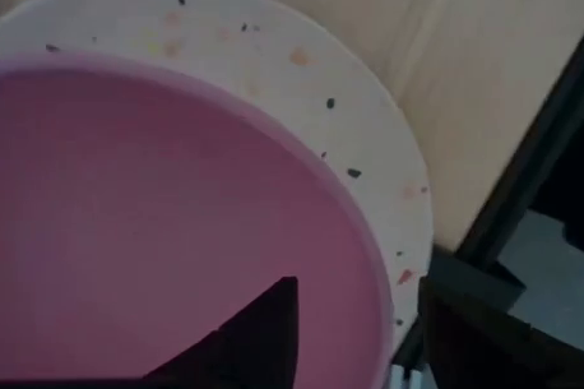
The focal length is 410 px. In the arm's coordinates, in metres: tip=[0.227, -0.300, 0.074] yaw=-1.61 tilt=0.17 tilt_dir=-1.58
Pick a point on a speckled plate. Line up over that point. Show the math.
Speckled plate: at (347, 111)
Going straight down, the gripper lands at: (320, 219)
Error right in the image ≈ 0.013 m
Error up in the image ≈ 0.044 m
Image right, in the arm's axes = (cos(yaw), sin(yaw)) = (cos(-1.61), sin(-1.61)) = (-0.039, -0.999)
Image up, in the arm's axes = (-sin(yaw), cos(yaw)) = (0.999, -0.039)
Move = error right × image right + error up × image up = 0.013 × (-0.039, -0.999) + 0.044 × (0.999, -0.039) = (0.043, -0.015) m
Target = tip + move = (0.227, -0.300) + (0.043, -0.015) = (0.270, -0.315) m
Length of the move = √(0.043² + (-0.015)²) = 0.046 m
Lined up already (within 0.02 m)? 0.046 ≥ 0.02, so no
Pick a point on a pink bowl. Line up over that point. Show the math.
Pink bowl: at (105, 226)
Going straight down, the gripper lands at: (320, 219)
Error right in the image ≈ -0.089 m
Error up in the image ≈ -0.001 m
Image right, in the arm's axes = (cos(yaw), sin(yaw)) = (cos(-1.61), sin(-1.61)) = (-0.039, -0.999)
Image up, in the arm's axes = (-sin(yaw), cos(yaw)) = (0.999, -0.039)
Move = error right × image right + error up × image up = -0.089 × (-0.039, -0.999) + (-0.001) × (0.999, -0.039) = (0.002, 0.089) m
Target = tip + move = (0.227, -0.300) + (0.002, 0.089) = (0.229, -0.211) m
Length of the move = √(0.002² + 0.089²) = 0.089 m
Lined up already (within 0.02 m)? 0.089 ≥ 0.02, so no
